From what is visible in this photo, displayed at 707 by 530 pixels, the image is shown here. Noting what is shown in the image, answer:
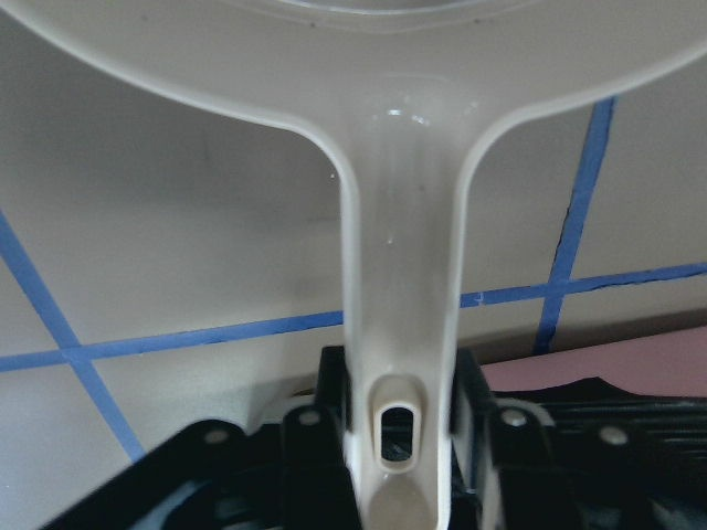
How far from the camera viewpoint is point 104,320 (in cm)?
21.5

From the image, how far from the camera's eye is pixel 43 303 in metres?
0.205

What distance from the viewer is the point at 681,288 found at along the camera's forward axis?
25.6 cm

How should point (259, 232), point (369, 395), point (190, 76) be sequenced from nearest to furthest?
point (190, 76), point (369, 395), point (259, 232)

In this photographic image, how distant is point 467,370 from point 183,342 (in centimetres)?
14.2

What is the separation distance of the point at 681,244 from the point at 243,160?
0.201 meters

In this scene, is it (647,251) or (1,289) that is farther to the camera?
(647,251)

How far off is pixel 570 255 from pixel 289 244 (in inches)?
4.97

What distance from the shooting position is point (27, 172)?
174 mm

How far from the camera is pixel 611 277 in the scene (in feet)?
0.800

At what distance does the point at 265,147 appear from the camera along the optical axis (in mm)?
182

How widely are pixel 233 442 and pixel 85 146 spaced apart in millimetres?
125

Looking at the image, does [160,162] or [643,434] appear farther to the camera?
[160,162]

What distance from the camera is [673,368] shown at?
0.257m

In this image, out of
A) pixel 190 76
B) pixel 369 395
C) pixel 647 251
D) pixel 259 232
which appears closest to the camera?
pixel 190 76

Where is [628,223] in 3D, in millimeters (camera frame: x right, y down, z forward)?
(120, -18, 226)

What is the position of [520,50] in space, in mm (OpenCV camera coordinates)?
(46, -60, 144)

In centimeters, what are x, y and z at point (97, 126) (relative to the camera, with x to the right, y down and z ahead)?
(-8.7, -4.6, 17.0)

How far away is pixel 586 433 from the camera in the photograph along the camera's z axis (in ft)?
0.334

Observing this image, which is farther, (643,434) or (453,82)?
(453,82)

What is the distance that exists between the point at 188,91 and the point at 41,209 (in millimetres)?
93

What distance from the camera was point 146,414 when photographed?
25.3cm

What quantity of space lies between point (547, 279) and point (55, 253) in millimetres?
208
